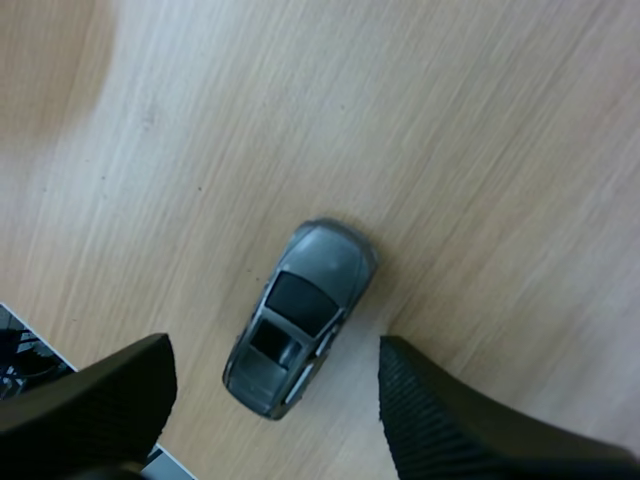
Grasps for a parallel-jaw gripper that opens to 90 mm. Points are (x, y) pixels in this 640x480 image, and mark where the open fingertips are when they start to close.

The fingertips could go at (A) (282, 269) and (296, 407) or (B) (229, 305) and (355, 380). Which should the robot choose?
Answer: B

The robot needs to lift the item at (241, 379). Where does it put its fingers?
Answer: [[237, 273], [371, 363]]

